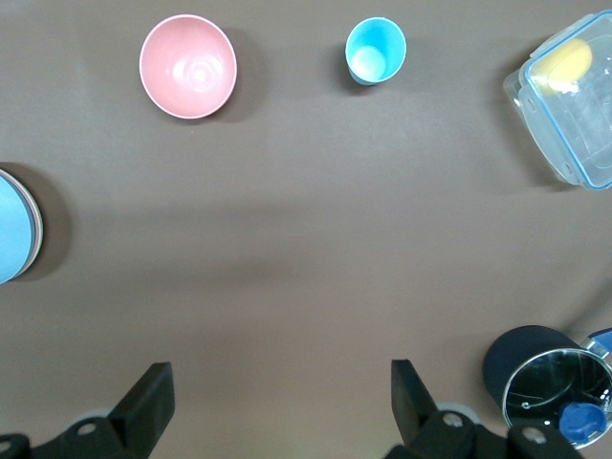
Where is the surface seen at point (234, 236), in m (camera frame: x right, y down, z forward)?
(-0.121, 0.009, 0.607)

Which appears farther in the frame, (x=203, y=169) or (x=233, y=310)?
(x=233, y=310)

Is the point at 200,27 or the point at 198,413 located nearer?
the point at 200,27

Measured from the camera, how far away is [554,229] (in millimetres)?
582

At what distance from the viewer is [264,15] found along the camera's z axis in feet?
1.77

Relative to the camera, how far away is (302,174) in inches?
22.95

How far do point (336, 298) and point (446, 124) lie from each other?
0.33 meters

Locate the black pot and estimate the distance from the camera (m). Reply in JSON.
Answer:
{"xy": [541, 381], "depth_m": 0.575}

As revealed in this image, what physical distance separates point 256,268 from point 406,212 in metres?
0.26

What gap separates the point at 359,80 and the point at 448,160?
18.2 cm

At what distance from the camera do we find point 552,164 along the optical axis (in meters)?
0.53

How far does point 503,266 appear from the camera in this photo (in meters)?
0.60

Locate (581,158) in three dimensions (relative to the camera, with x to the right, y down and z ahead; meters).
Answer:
(0.377, -0.100, 0.505)

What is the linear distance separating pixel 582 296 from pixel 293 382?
0.51 meters

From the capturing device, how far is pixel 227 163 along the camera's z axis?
1.919 feet

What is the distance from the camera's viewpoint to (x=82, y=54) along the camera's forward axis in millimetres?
561

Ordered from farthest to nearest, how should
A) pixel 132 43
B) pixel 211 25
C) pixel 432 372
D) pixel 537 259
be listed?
pixel 432 372 > pixel 537 259 > pixel 132 43 > pixel 211 25

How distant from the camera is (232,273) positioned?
2.031 ft
